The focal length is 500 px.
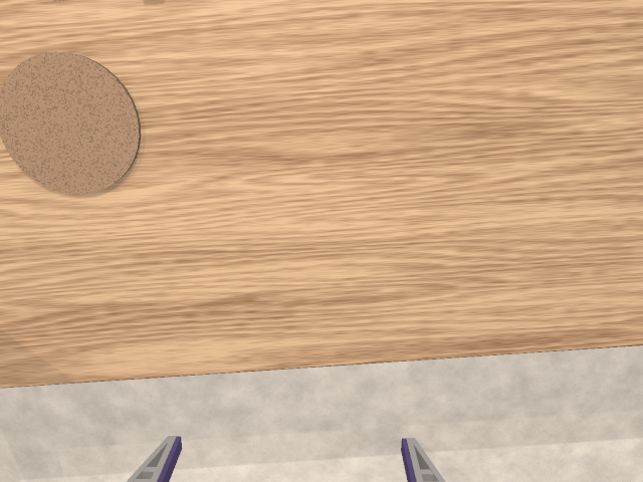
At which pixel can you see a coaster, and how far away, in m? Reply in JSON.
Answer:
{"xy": [68, 123], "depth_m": 0.316}

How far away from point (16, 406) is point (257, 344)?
99.0 centimetres

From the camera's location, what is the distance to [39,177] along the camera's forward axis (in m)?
0.327

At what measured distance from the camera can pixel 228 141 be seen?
0.327 m

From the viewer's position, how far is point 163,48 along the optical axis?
30.8cm

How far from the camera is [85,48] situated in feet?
1.007

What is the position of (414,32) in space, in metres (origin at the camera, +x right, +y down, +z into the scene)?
(0.058, -0.129, 0.309)

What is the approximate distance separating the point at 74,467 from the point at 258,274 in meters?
1.071

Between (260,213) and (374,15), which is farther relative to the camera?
(260,213)

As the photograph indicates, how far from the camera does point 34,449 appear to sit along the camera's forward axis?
112.9 cm

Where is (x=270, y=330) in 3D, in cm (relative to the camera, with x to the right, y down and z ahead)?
(-3.8, 6.7, 37.1)

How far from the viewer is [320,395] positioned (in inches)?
43.49

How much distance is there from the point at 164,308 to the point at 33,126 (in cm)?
14.8

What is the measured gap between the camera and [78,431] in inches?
43.98

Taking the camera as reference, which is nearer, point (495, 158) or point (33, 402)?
point (495, 158)

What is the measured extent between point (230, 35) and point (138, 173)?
10.8 cm

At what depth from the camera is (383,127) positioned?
32.7 centimetres

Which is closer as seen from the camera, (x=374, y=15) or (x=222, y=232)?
(x=374, y=15)
